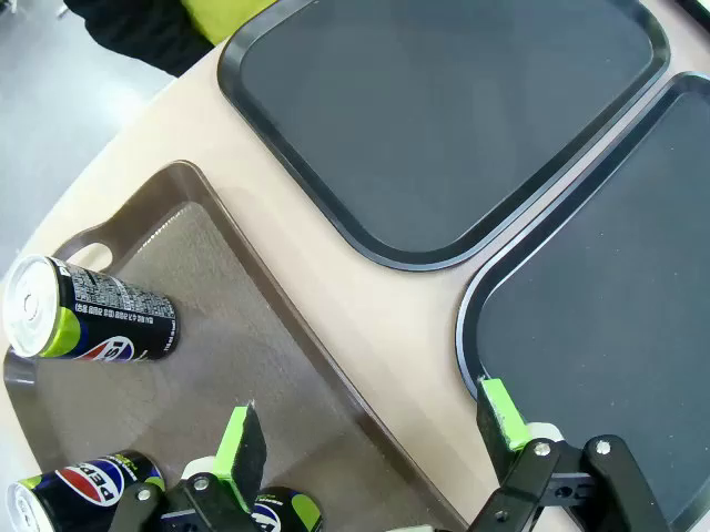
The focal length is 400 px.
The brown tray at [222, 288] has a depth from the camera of 26.1 centimeters.
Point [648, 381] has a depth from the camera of 21.1 centimeters.
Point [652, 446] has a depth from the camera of 20.3 centimeters.
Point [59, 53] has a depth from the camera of 130.4 centimeters.
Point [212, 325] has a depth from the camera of 25.8 centimeters.
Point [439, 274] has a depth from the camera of 24.3 centimeters.
